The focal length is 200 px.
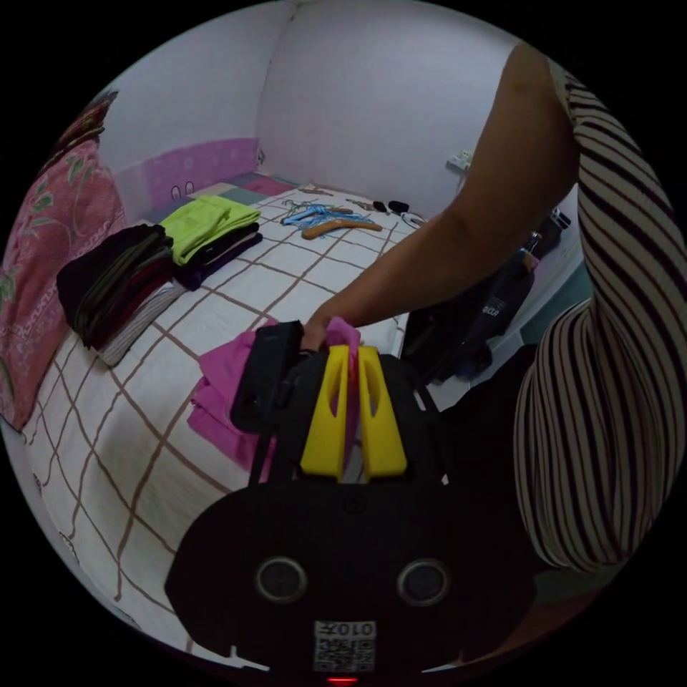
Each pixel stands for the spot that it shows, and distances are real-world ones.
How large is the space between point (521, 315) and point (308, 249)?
1.496 metres

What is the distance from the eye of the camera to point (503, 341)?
1.319 metres

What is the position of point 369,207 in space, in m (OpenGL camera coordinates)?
(0.182, 1.096, -1.297)

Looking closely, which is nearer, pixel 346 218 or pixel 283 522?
pixel 283 522

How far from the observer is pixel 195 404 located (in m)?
0.334

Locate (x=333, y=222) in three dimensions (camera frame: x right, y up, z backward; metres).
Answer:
(-0.066, 0.666, -0.916)

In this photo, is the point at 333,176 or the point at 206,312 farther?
the point at 333,176

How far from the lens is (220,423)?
0.310 metres

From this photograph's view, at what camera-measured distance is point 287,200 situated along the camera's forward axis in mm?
1110

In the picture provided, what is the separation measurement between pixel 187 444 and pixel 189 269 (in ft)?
1.651

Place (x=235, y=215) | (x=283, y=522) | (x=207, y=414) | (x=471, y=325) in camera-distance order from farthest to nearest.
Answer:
(x=471, y=325)
(x=235, y=215)
(x=207, y=414)
(x=283, y=522)

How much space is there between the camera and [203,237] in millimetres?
482

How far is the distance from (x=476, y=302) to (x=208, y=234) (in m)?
0.996

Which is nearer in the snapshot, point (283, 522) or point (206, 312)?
point (283, 522)

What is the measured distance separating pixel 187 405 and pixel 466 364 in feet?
5.398

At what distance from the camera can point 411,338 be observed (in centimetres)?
98.6

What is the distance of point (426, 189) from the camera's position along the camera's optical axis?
1183 mm

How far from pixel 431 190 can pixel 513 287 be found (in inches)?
41.19

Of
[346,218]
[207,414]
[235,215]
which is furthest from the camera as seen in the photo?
[346,218]

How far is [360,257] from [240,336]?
59.6 cm

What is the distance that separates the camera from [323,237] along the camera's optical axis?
852mm

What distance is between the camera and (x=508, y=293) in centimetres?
75.7

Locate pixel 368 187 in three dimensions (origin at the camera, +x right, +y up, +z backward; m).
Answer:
(0.190, 1.345, -1.320)
